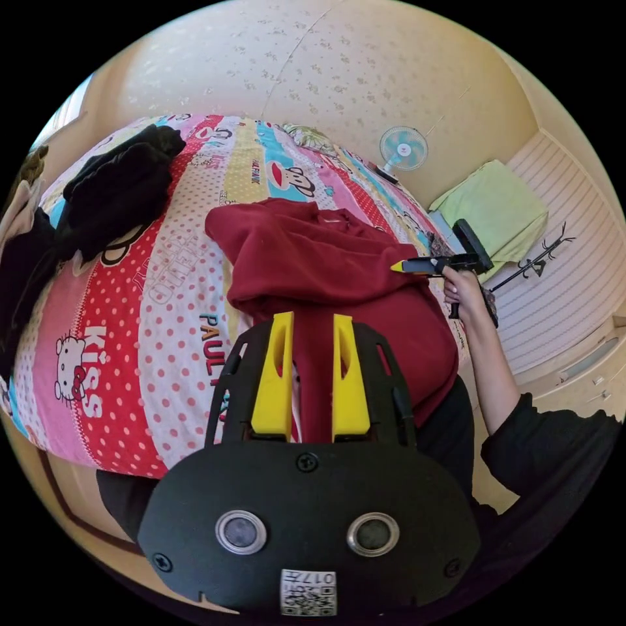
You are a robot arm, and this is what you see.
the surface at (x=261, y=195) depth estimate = 361mm
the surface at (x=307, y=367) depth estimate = 210mm
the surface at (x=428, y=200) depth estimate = 1676mm
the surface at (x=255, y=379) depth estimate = 78mm
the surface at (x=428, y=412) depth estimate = 361mm
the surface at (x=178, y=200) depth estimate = 252mm
